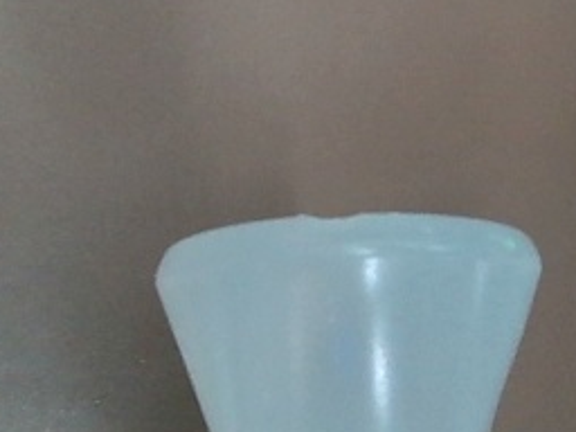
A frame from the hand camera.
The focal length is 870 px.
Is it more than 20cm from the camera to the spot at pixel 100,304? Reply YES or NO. YES.
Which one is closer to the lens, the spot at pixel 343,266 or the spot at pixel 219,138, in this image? spot at pixel 343,266
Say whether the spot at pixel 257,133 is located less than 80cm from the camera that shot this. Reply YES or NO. YES.
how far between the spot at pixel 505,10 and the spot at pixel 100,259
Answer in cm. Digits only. 19.5
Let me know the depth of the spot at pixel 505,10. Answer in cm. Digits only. 36.7
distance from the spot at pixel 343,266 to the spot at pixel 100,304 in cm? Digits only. 23.3
